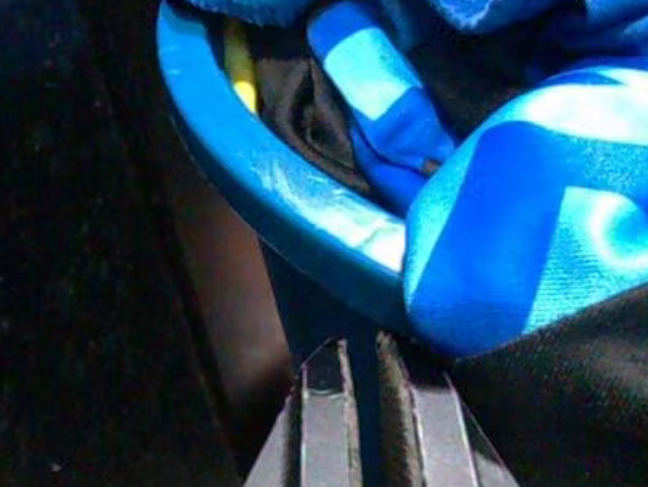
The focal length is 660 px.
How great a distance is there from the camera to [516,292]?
92 millimetres

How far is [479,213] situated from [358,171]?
0.058 m

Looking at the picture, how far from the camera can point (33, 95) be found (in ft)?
0.625

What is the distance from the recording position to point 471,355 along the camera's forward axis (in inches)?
3.67

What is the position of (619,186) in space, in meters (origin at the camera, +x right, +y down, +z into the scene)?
(0.040, -0.007, 0.092)

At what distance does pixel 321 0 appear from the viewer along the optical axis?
0.177 metres

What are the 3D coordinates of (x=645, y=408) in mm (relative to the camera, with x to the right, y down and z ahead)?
(41, 21, 85)

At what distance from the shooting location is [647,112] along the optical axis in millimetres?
98

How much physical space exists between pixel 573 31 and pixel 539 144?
4.3cm

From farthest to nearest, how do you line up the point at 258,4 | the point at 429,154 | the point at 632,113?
1. the point at 258,4
2. the point at 429,154
3. the point at 632,113

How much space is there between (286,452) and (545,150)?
0.179 feet

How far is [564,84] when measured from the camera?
0.102 metres

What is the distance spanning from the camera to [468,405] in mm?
83

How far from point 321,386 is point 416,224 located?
0.030m

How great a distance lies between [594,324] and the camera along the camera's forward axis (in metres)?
0.087

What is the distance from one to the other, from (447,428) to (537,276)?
26mm

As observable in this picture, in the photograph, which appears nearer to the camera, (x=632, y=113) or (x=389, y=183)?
(x=632, y=113)

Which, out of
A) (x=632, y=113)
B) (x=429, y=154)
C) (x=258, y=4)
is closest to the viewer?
(x=632, y=113)

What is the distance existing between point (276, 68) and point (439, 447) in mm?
112

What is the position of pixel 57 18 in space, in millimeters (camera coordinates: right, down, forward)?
(-80, -67, 196)

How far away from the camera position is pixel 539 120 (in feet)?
0.321

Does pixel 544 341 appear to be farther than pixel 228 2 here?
No

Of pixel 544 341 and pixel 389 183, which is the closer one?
pixel 544 341
